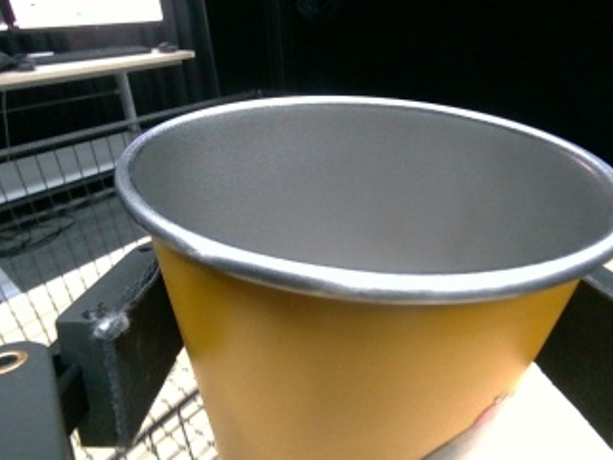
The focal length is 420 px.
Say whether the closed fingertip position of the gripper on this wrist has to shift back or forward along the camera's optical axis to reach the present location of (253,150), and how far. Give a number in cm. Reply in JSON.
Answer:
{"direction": "back", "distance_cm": 2.5}

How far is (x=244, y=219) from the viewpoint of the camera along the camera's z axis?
0.303 ft

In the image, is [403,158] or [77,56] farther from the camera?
[77,56]

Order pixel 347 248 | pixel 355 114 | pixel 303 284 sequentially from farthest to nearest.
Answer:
1. pixel 347 248
2. pixel 355 114
3. pixel 303 284

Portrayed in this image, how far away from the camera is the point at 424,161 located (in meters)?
0.091

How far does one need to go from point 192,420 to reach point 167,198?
0.817ft

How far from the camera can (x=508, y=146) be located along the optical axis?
7.7 cm

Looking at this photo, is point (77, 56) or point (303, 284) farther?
point (77, 56)

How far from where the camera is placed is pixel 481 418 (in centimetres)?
5.8

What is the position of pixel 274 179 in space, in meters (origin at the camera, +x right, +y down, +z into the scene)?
(-0.007, -0.011, 0.093)

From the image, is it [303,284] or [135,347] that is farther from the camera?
[135,347]

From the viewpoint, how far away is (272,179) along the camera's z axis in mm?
93

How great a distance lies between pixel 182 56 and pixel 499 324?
184.0cm

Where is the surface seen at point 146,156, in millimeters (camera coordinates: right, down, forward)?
(-25, -12, 66)

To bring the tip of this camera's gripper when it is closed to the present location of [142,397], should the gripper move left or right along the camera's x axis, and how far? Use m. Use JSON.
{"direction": "left", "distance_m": 0.040}

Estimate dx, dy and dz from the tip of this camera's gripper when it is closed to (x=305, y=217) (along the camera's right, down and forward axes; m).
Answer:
(-0.012, -0.010, -0.010)

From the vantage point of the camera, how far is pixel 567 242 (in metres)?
0.066

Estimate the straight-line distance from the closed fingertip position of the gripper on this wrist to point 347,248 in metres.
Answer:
0.002

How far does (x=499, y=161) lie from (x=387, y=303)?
0.176ft

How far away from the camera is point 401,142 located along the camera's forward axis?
3.61 inches

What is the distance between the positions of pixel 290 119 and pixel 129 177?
4.1 centimetres

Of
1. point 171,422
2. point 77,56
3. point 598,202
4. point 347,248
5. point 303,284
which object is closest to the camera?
point 303,284

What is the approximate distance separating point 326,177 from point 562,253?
5.1 cm

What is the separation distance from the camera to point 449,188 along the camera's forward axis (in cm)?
9.0

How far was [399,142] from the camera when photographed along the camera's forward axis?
3.62 inches

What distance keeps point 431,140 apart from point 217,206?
4.7 cm

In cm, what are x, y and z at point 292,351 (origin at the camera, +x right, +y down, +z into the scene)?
(-0.2, 1.4, 4.8)
